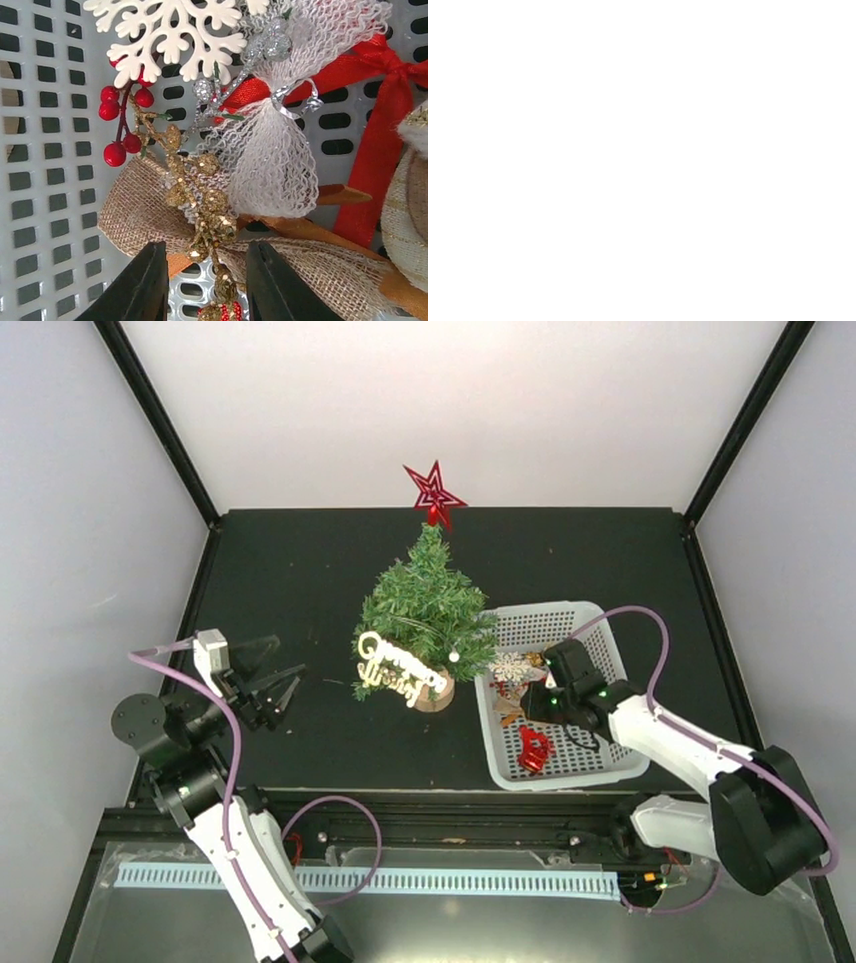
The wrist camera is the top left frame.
Is the separation between the red ribbon @ <380, 133> and the tool tip below 0.1 metres?
Yep.
aligned with the white plastic snowflake @ <185, 1> within 0.03 metres?
Nope.
How far are the tips of the gripper jaws from the gold glitter sprig @ <197, 202>? A rough figure will do.
0.03 metres.
Along the approach direction, how far is the white plastic snowflake @ <185, 1> past the fingertips? A rough figure will do.
0.07 metres.
